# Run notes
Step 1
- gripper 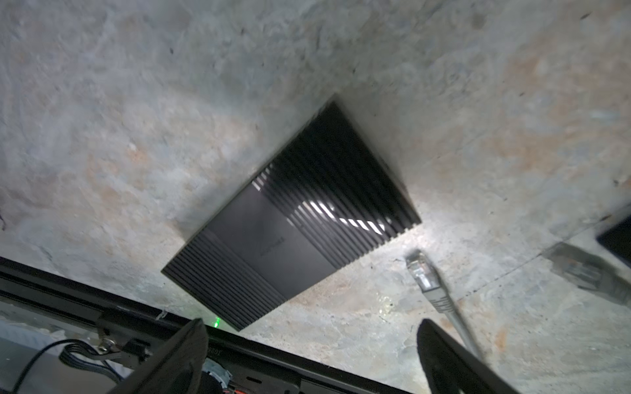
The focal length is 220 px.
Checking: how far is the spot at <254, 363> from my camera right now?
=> 21.3 cm.
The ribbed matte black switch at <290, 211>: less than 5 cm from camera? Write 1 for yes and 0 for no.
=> 0
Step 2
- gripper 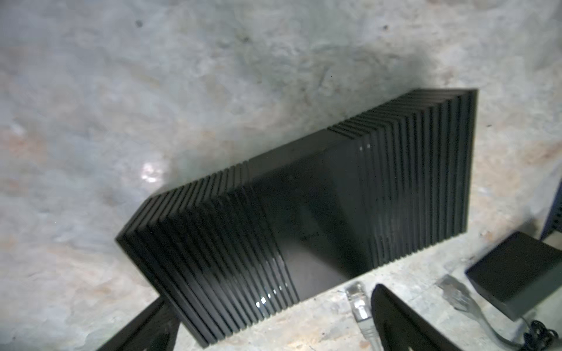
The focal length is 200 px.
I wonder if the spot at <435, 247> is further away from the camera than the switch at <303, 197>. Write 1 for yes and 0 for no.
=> 1
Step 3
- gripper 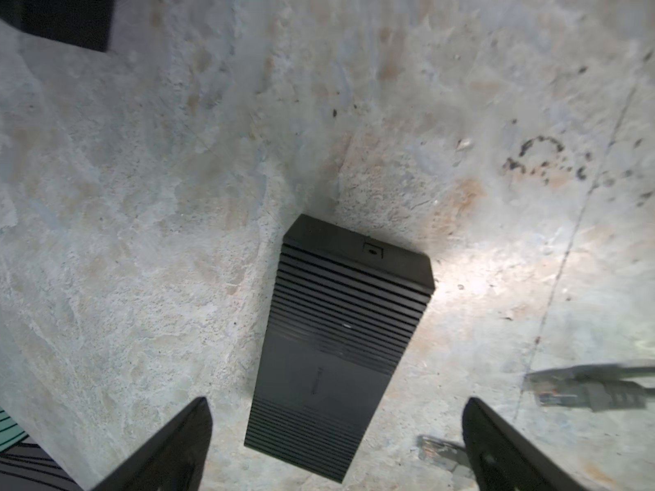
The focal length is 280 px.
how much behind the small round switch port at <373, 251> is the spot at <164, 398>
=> 9.3 cm.
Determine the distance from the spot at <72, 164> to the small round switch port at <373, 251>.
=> 17.0 cm.
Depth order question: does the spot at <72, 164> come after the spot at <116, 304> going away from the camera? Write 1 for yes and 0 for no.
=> 0
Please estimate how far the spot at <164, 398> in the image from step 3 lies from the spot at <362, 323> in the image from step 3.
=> 19.0 cm.
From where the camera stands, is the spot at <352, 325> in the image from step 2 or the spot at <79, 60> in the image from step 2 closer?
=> The spot at <79, 60> in the image from step 2.
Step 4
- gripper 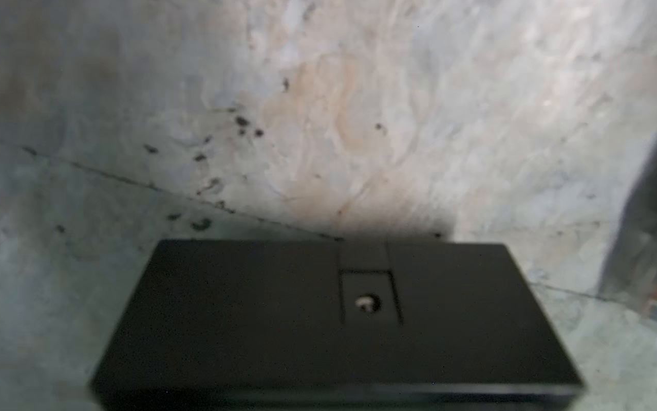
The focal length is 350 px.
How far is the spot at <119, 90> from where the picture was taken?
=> 6.6 cm.
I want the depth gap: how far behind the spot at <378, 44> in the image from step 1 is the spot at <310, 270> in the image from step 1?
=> 3.0 cm.
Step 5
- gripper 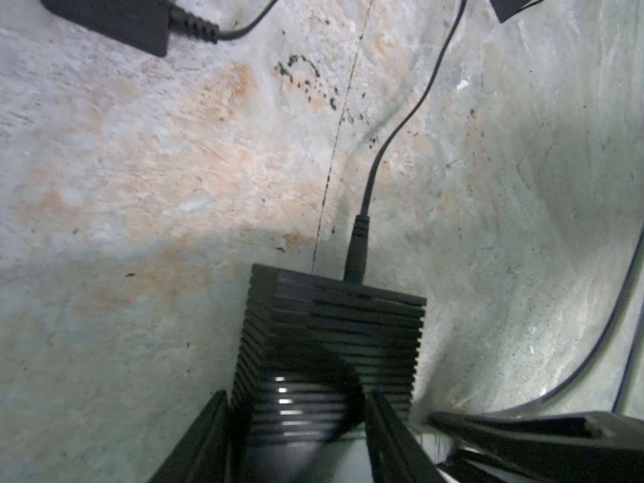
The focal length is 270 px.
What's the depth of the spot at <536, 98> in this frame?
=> 21.3 cm.
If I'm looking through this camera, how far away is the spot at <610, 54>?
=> 27.5 cm.
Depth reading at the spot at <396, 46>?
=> 14.9 cm.
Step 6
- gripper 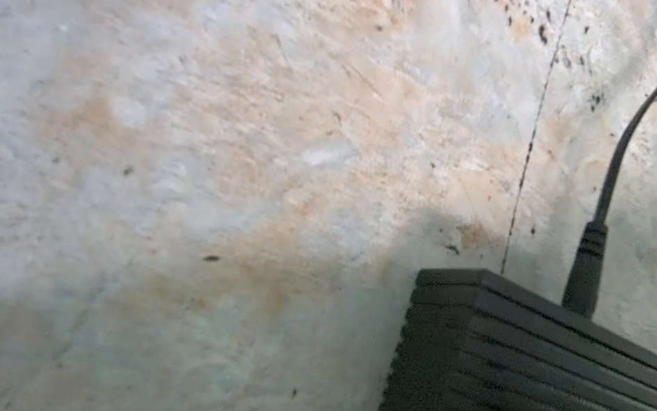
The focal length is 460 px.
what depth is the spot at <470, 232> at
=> 11.5 cm.
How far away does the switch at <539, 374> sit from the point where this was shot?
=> 8.3 cm.
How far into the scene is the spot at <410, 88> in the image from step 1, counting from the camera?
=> 10.4 cm.
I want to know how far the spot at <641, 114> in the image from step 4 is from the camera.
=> 6.5 cm.
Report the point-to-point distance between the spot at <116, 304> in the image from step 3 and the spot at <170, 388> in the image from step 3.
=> 7.2 cm.
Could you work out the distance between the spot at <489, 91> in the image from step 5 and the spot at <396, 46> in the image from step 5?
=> 7.7 cm.
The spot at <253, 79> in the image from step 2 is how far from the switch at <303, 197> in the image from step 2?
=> 5.1 cm.
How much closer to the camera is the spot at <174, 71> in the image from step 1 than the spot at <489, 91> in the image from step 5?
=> 7.4 cm.
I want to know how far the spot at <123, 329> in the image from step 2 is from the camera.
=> 6.6 cm.
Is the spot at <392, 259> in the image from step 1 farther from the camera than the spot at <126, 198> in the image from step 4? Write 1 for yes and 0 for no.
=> 1
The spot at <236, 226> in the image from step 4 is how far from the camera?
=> 8.1 cm.
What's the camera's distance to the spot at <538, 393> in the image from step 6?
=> 8.2 cm.
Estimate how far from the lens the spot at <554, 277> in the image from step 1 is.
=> 13.8 cm.
